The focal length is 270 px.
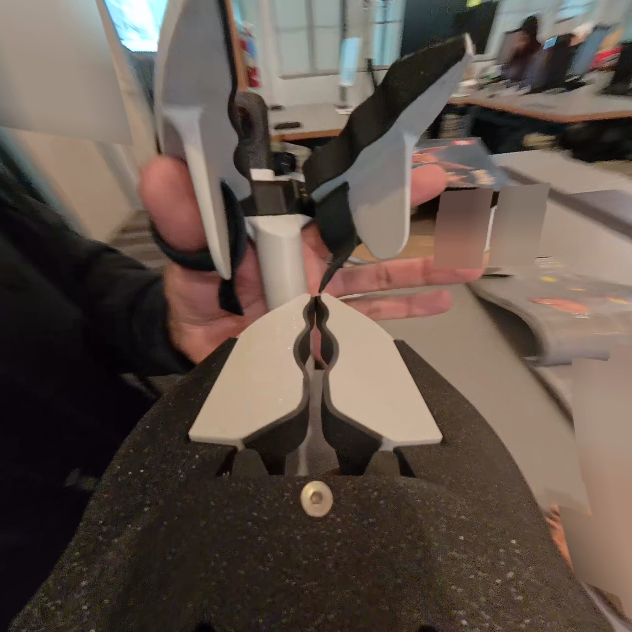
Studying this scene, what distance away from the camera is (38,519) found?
139 millimetres

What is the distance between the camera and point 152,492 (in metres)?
0.05

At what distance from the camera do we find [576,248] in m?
0.35

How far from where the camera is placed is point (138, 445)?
6.1 cm

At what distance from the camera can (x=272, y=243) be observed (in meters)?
0.14

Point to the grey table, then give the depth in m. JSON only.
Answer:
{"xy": [444, 342], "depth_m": 0.254}

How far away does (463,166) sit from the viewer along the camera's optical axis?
389 mm

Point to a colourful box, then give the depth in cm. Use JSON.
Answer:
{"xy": [455, 164], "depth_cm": 39.9}

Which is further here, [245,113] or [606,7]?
[606,7]

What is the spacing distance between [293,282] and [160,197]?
0.226 feet

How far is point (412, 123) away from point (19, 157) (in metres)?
2.58

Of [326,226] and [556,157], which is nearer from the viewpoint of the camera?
[326,226]

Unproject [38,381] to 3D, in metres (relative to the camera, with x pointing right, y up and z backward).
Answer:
(-0.173, -0.041, -0.165)

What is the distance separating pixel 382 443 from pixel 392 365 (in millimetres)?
27

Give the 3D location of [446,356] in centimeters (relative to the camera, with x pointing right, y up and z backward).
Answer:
(11.9, -3.7, -24.2)

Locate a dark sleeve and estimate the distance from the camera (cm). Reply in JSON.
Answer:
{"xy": [68, 307], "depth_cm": 21.4}

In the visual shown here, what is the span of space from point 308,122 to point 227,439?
211.4cm

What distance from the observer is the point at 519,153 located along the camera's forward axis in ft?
2.18

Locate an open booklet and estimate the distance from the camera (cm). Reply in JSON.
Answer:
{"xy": [564, 307], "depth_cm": 22.7}

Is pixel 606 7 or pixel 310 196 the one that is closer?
pixel 310 196

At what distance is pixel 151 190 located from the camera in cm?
9.0
